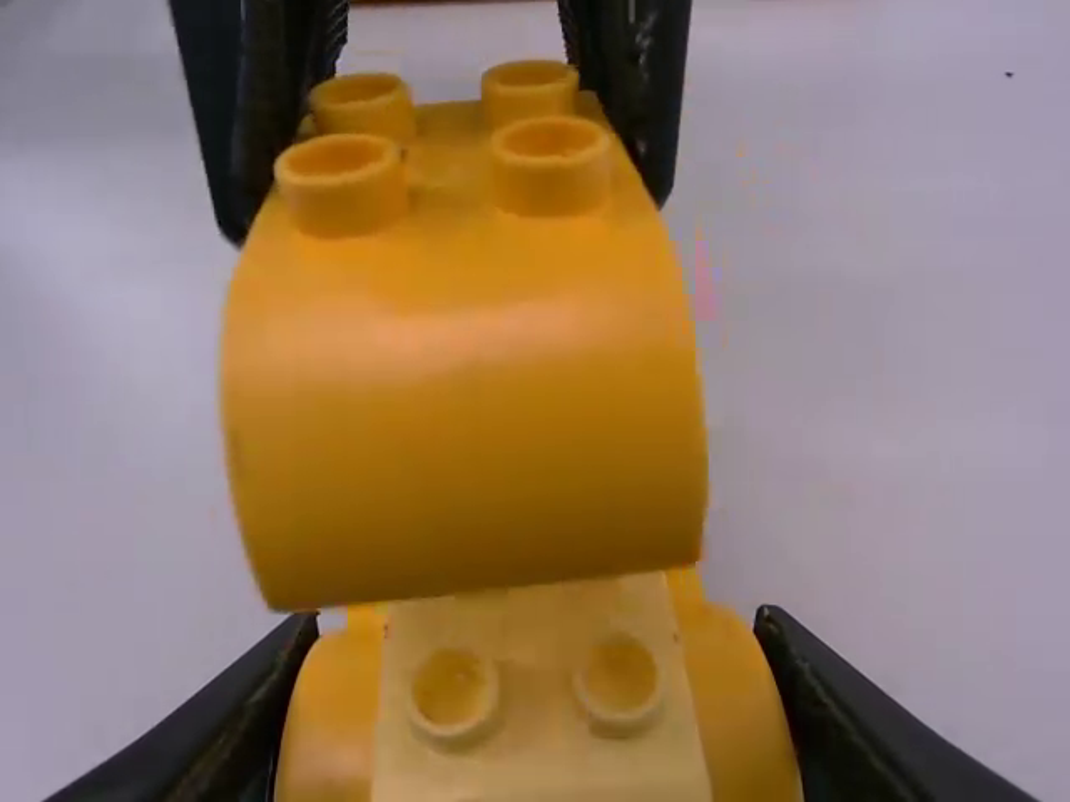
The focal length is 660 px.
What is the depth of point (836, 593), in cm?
11.2
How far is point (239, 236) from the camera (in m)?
0.06
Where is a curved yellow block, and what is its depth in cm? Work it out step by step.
Pixel: (462, 400)
Opposite edges: (223, 373), (690, 321)
Size in the image = √((690 - 223)² + (373 - 321)²) = 470 px
True size ≈ 3.3 cm
Distance from the camera = focal length × true size / size in the image = 660 × 3.3 / 470 = 4.6 cm
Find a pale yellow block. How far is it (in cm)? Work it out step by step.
Pixel: (529, 747)
Opposite edges: (382, 687), (687, 687)
Size in the image = 687 - 382 = 305 px
True size ≈ 3.1 cm
Distance from the camera = focal length × true size / size in the image = 660 × 3.1 / 305 = 6.7 cm
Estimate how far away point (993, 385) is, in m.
0.14
